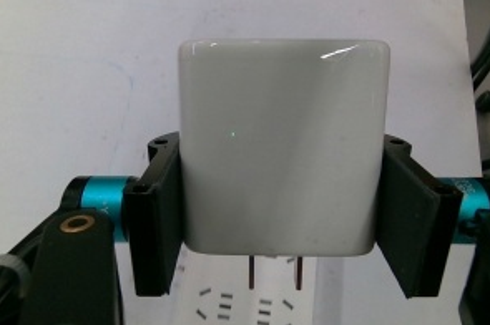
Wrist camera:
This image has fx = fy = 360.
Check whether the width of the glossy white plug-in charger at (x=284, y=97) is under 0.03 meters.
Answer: no
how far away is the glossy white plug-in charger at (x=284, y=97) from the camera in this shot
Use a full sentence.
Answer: From the viewpoint of this photo, the glossy white plug-in charger at (x=284, y=97) is 8 centimeters away.
